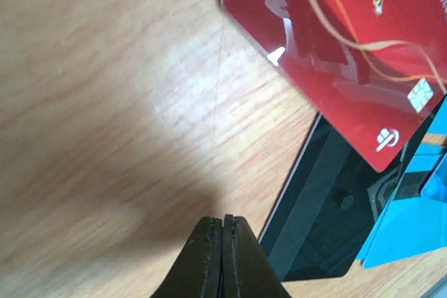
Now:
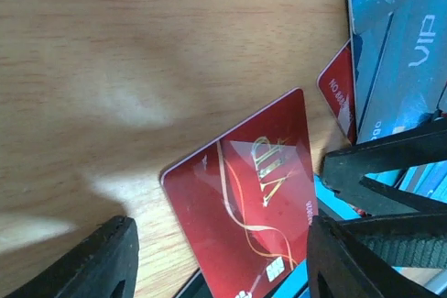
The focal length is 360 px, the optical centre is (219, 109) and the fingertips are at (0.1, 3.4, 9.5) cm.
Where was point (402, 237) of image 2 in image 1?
out of view
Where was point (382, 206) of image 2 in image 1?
out of view
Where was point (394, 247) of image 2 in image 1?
out of view
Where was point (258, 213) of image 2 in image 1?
[373, 24]
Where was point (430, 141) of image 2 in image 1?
out of view
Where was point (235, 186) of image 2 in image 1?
out of view
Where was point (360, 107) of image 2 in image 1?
out of view
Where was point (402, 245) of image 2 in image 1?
out of view
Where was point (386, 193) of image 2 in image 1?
out of view
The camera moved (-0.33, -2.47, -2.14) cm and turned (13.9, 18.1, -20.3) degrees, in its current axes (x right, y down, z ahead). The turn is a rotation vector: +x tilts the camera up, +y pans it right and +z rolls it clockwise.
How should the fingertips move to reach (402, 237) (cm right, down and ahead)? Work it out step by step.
Match in image 1: out of view, so can't triangulate
Depth ≈ 8.8 cm
Right of the camera = (x − centre x) × depth ÷ focal length = (402 − 219) × 8.8 ÷ 360 = 4.5 cm
Down from the camera = (y − centre y) × depth ÷ focal length = (237 − 109) × 8.8 ÷ 360 = 3.1 cm
From the fingertips = (right, down, depth) − fingertips = (4.5, 3.1, 8.8) − (0.1, 3.4, 9.5) = (4.4, -0.3, -0.7) cm
Between the fingers? maybe
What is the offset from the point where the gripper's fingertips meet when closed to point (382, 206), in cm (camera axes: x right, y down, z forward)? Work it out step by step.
Match in image 1: out of view, so can't triangulate
Depth ≈ 13.8 cm
Right of the camera = (x − centre x) × depth ÷ focal length = (382 − 219) × 13.8 ÷ 360 = 6.2 cm
Down from the camera = (y − centre y) × depth ÷ focal length = (206 − 109) × 13.8 ÷ 360 = 3.7 cm
From the fingertips = (right, down, depth) − fingertips = (6.2, 3.7, 13.8) − (0.1, 3.4, 9.5) = (6.1, 0.3, 4.3) cm
Between the fingers? no
